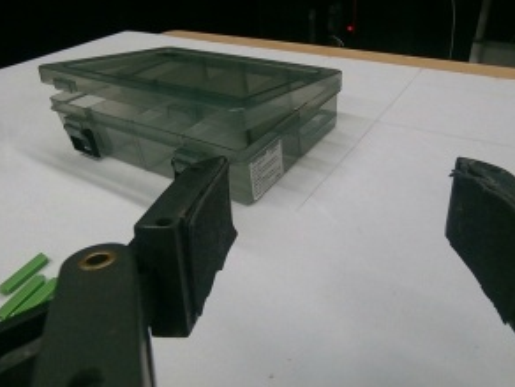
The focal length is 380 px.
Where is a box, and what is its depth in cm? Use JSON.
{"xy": [161, 108], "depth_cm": 23.6}
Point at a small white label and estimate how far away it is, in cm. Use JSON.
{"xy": [267, 168], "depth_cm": 24.7}
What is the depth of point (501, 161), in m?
0.278
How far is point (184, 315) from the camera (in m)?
0.075
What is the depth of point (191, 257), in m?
0.075
